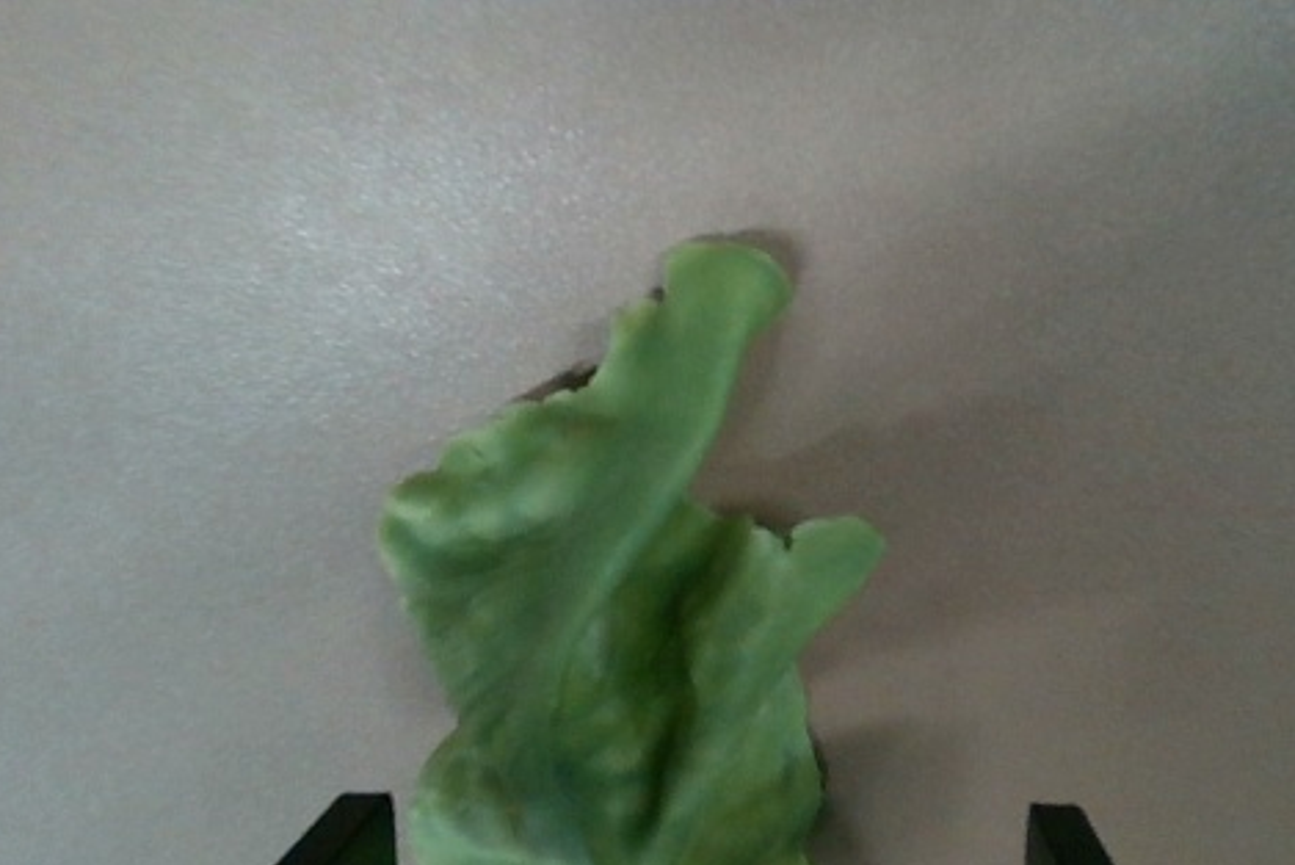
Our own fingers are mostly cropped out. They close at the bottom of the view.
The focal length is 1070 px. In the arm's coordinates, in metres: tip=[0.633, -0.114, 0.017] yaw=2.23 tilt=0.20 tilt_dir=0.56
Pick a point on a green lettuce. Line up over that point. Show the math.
Green lettuce: pixel (619, 791)
Spot straight below the gripper: (711, 856)
Offset right in the picture ≈ -0.010 m
Offset up in the picture ≈ 0.022 m
Picture right, in the arm's axes = (cos(yaw), sin(yaw)) = (cos(2.23), sin(2.23)) = (-0.612, 0.790)
Picture up, in the arm's axes = (-sin(yaw), cos(yaw)) = (-0.790, -0.612)
Move = offset right * picture right + offset up * picture up = -0.010 * (-0.612, 0.790) + 0.022 * (-0.790, -0.612) = (-0.011, -0.021) m
Target = tip + move = (0.633, -0.114) + (-0.011, -0.021) = (0.622, -0.135) m
Length of the move = sqrt((-0.011)^2 + (-0.021)^2) = 0.024 m
Lined up before moving (within 0.02 m)? 0.024 >= 0.02, so no
